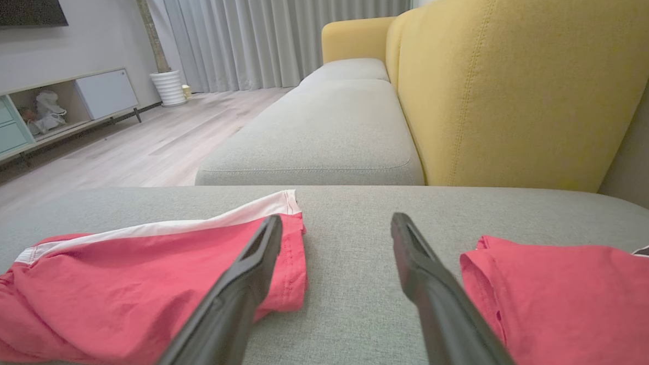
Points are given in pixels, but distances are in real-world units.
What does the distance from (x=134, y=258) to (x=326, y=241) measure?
7.96 inches

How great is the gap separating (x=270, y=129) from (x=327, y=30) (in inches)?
89.35

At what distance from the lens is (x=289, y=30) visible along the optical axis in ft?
11.383

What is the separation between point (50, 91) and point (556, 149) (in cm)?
305.4

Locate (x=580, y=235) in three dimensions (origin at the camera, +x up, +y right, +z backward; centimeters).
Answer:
(-6.0, 29.3, -28.9)

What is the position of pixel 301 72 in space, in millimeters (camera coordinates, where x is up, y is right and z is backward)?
(1456, -299, -3690)

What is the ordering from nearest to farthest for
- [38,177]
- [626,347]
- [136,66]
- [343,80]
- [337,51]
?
[626,347], [343,80], [38,177], [337,51], [136,66]

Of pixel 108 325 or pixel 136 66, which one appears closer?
pixel 108 325

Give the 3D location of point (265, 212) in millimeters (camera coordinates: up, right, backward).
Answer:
(-35, -68, -314)

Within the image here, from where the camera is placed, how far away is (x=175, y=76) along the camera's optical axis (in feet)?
10.604

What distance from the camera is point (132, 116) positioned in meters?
2.949

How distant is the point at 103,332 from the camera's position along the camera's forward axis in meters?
0.206

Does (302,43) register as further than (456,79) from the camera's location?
Yes

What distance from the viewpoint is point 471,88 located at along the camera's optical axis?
452 mm

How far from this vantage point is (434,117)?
1.916 feet

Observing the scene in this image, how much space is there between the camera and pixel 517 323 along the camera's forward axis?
0.172 metres

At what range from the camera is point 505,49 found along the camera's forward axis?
40.9cm

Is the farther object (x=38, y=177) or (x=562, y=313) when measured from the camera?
(x=38, y=177)

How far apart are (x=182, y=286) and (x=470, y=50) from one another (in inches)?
20.36

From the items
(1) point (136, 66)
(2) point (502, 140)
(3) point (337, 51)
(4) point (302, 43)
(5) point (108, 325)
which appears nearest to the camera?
(5) point (108, 325)

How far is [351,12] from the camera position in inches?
130.10

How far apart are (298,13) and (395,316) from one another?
12.621 ft

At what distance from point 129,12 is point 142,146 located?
1.907 meters
